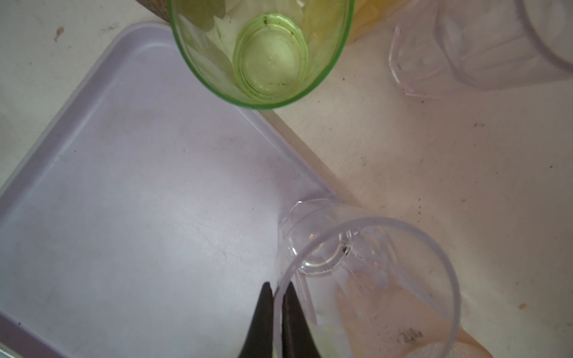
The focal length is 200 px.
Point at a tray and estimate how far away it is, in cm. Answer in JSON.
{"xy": [150, 193], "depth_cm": 16.6}
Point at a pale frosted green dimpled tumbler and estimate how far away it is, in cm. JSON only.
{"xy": [261, 50], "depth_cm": 15.5}
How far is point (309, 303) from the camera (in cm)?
16.2
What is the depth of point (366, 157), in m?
0.17
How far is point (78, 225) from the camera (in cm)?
16.3
